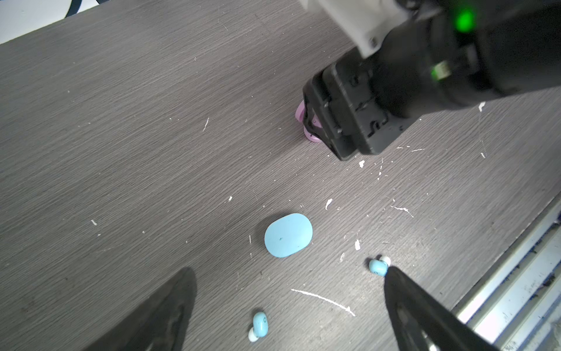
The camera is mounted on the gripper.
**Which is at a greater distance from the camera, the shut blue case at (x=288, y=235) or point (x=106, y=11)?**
Point (x=106, y=11), I'd say.

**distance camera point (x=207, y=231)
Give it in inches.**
The camera is 10.0in from point (x=207, y=231).

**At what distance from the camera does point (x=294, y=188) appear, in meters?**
That's 0.273m.

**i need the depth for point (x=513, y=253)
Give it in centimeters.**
Roughly 25.4cm from the viewpoint.

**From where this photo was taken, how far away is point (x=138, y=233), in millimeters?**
Approximately 251mm.

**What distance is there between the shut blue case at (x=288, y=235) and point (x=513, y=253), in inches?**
It comes to 11.6in.

